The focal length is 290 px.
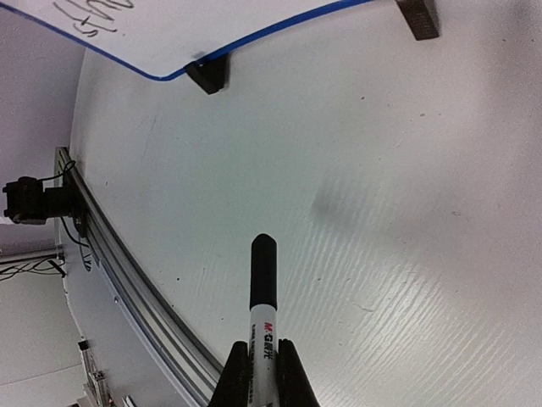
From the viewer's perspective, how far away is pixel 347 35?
0.148 metres

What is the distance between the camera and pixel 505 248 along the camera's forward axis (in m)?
0.105

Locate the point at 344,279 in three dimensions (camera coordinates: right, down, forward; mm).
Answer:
(48, 44, 166)

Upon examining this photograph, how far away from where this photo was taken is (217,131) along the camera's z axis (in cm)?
22.9

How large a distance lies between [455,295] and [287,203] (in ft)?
0.381

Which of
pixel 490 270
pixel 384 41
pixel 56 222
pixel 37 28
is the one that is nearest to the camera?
pixel 490 270

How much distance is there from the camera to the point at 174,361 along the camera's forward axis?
11.92 inches

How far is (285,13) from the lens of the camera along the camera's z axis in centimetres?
14.0

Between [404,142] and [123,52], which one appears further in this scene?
[123,52]

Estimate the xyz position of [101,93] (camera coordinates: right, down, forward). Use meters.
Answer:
(-0.285, -0.196, 0.431)

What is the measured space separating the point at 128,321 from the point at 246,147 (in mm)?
344

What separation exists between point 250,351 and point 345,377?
0.386 feet

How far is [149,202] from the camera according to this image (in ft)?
1.039

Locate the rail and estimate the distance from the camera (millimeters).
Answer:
(127, 254), 374 millimeters

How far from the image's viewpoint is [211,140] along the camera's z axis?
234 millimetres

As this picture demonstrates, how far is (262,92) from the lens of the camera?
0.195 meters

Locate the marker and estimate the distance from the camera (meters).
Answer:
(262, 287), 0.115 meters

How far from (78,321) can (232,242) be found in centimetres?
81.2

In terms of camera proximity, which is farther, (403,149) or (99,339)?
(99,339)
